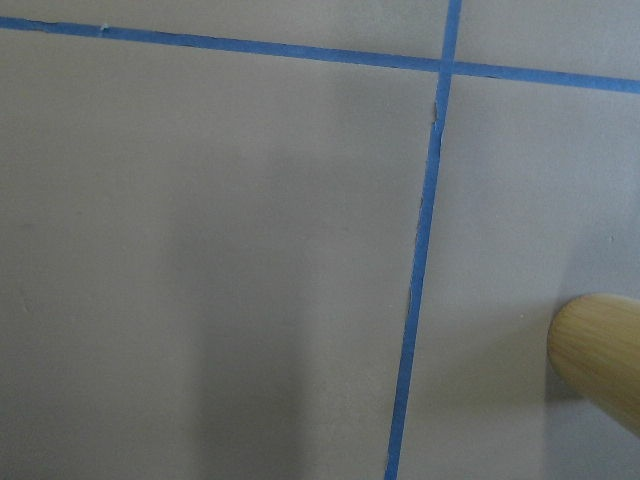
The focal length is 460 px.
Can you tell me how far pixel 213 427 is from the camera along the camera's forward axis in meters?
0.381

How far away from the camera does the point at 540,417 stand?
0.364 meters

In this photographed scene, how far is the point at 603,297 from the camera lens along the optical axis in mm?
343

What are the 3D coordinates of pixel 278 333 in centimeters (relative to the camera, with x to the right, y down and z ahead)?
(-3.5, 7.8, 37.7)

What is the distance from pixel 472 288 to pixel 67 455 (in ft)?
1.196

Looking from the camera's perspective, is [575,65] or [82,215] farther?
[82,215]

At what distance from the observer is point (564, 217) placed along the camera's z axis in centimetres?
36.1

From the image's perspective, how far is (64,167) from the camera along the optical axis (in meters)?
0.388

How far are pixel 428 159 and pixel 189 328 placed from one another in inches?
9.38

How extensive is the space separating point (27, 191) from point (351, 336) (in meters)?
0.298

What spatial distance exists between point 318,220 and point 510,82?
18.6 cm

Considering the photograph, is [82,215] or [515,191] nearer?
[515,191]

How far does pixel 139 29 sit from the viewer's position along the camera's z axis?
1.258 ft

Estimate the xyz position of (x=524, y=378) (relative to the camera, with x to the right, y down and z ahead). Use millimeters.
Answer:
(160, 110, 364)

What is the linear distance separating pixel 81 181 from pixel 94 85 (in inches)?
3.19

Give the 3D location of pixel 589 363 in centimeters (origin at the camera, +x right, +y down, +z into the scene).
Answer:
(17.3, 8.1, 29.8)

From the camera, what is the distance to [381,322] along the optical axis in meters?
0.372

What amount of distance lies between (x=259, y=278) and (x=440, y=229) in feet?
0.495

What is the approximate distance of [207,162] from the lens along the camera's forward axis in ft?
1.247

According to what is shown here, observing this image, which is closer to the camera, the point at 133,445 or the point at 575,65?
the point at 575,65

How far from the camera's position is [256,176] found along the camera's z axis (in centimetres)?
37.7
